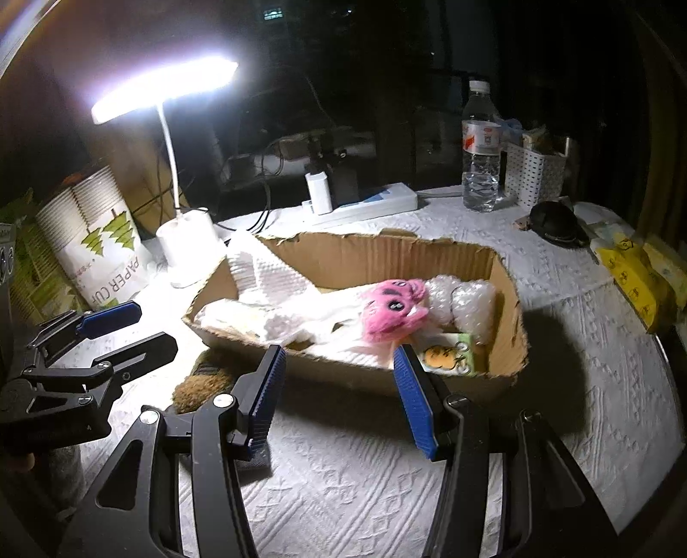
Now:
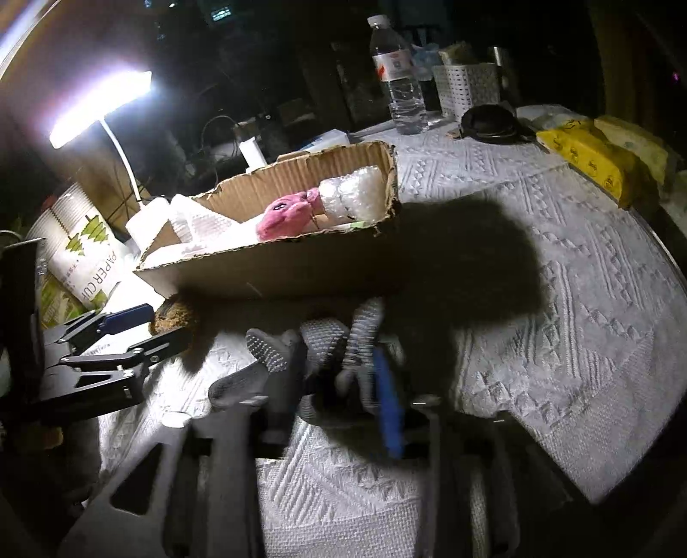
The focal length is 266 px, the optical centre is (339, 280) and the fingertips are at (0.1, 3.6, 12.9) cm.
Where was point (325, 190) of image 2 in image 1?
[434, 290]
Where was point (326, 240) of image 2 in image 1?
[474, 381]
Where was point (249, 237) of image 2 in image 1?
[337, 315]
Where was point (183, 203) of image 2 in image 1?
[247, 241]
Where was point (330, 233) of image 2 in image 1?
[481, 375]
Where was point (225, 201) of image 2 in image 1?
[298, 253]
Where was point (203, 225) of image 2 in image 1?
[273, 279]
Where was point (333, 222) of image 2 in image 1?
[437, 326]
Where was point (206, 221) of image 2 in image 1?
[278, 275]
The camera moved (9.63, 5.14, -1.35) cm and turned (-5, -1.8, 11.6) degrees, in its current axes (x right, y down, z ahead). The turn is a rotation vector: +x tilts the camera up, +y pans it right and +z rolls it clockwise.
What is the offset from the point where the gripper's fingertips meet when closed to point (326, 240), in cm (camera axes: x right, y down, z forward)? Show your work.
Match in image 1: (474, 381)
Lens distortion: too large to triangulate
Depth ≈ 14.6 cm
Right of the camera = (x − centre x) × depth / focal length = (326 − 339) × 14.6 / 266 = -0.7 cm
Down from the camera = (y − centre y) × depth / focal length = (240 − 280) × 14.6 / 266 = -2.2 cm
Offset = (right, down, depth) − fingertips = (-0.7, -2.2, 14.6) − (0.1, 3.6, 12.9) = (-0.8, -5.8, 1.7) cm
If I closed now, would that point be between the fingertips? no
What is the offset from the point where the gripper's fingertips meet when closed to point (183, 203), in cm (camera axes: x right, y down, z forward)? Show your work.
Match in image 1: (247, 241)
Lens distortion: too large to triangulate
Depth ≈ 26.3 cm
Right of the camera ≈ -18.3 cm
Down from the camera ≈ -9.0 cm
Offset = (right, down, depth) − fingertips = (-18.3, -9.0, 26.3) − (0.1, 3.6, 12.9) = (-18.4, -12.6, 13.4) cm
If I closed now, would that point be between the fingertips? no
